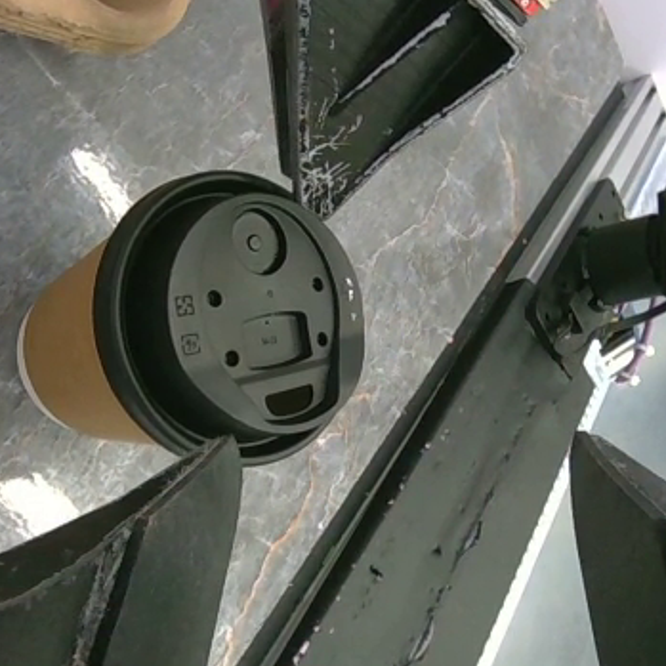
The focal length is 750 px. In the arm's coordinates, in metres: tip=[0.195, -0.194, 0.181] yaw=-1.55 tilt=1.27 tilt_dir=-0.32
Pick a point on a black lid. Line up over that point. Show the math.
Black lid: pixel (229, 312)
Where the gripper would land: (48, 493)
Gap right in the picture ≈ 0.002 m
Gap up in the picture ≈ 0.045 m
Picture right, in the arm's axes = (cos(yaw), sin(yaw)) = (cos(-1.55), sin(-1.55)) = (0.021, -1.000)
Picture up, in the arm's axes = (-sin(yaw), cos(yaw)) = (1.000, 0.021)
Move = gap right * picture right + gap up * picture up = 0.002 * (0.021, -1.000) + 0.045 * (1.000, 0.021) = (0.045, -0.001) m
Target = tip + move = (0.195, -0.194) + (0.045, -0.001) = (0.240, -0.195) m
Distance to move = sqrt(0.045^2 + (-0.001)^2) = 0.045 m
Lined up before the move (within 0.02 m)? 0.045 >= 0.02, so no
